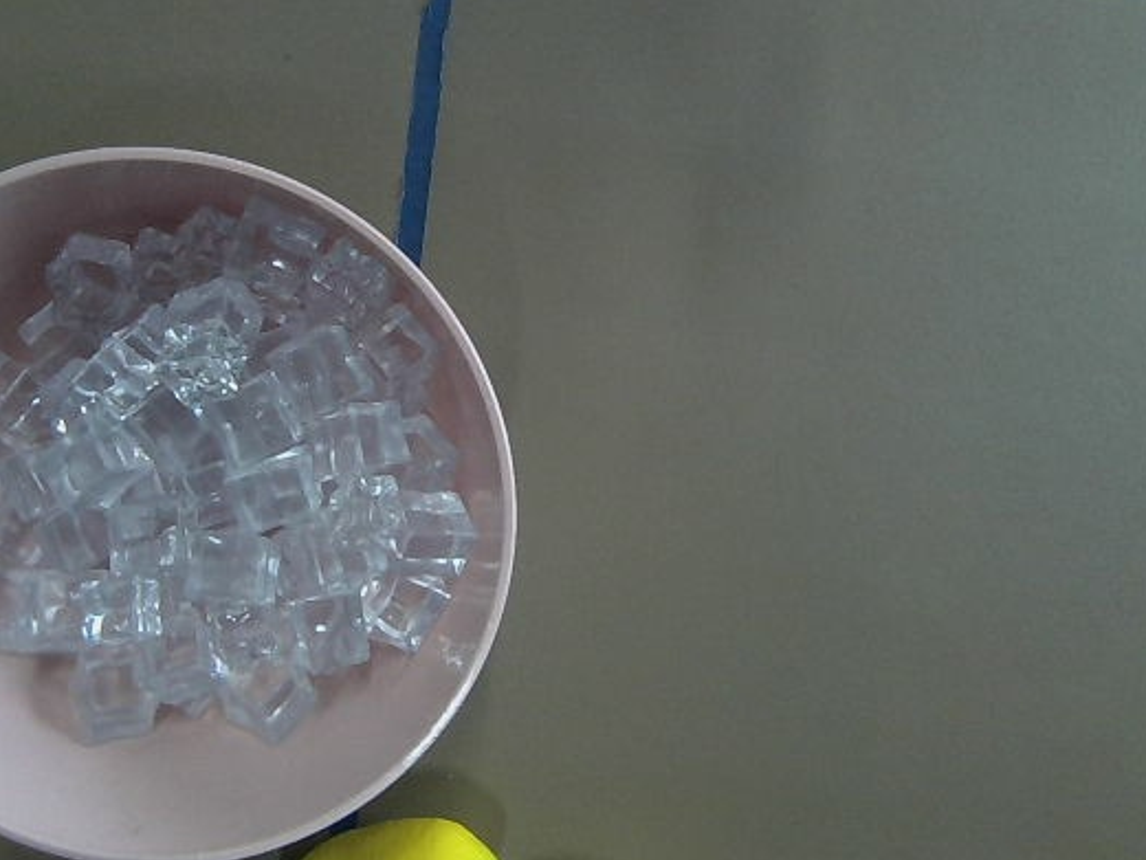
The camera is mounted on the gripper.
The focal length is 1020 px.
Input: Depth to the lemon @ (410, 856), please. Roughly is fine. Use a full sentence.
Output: The distance from the camera to the lemon @ (410, 856) is 35 cm.
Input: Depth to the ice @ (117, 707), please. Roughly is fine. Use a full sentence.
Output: The distance from the camera to the ice @ (117, 707) is 33 cm.
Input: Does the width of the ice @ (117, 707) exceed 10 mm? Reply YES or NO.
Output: YES
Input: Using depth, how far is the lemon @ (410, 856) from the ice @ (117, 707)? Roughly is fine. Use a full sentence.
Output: Between the lemon @ (410, 856) and the ice @ (117, 707), the distance is 11 cm.
